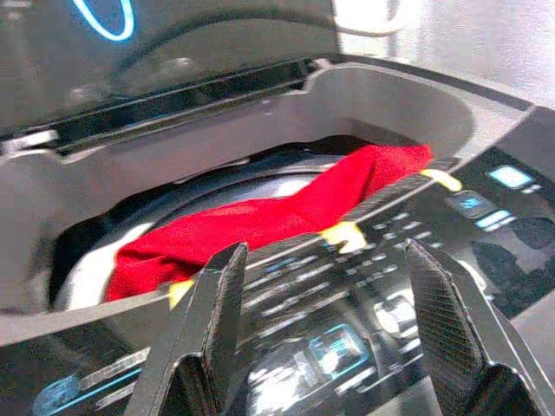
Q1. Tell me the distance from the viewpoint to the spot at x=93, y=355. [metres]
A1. It's about 0.144 metres away.

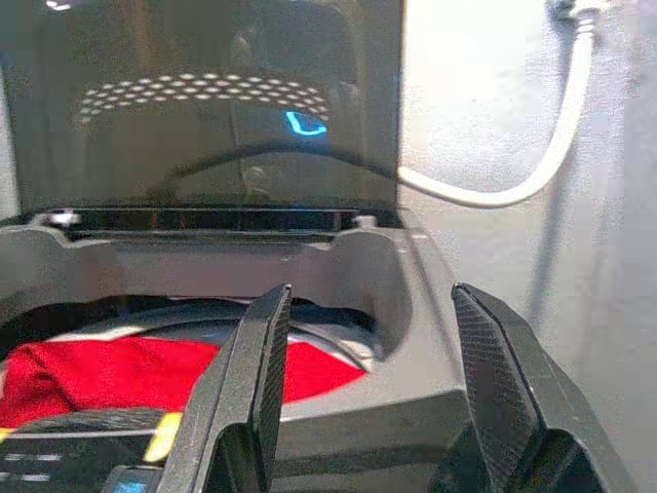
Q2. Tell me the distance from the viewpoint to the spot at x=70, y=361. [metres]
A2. It's about 0.336 metres away.

